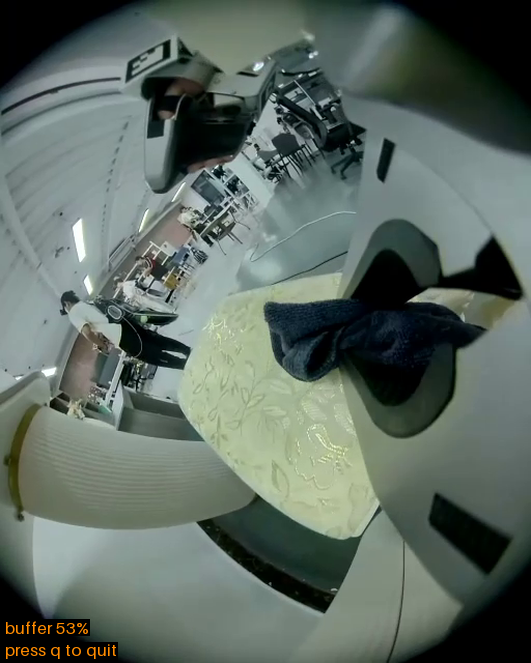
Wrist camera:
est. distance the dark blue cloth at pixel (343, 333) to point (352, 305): 16 mm
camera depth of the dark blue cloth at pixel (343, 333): 80 mm
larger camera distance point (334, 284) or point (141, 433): Point (141, 433)
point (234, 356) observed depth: 203 mm
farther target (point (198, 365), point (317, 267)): Point (317, 267)
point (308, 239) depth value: 975 mm
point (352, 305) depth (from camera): 77 mm
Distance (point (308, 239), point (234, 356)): 1092 mm
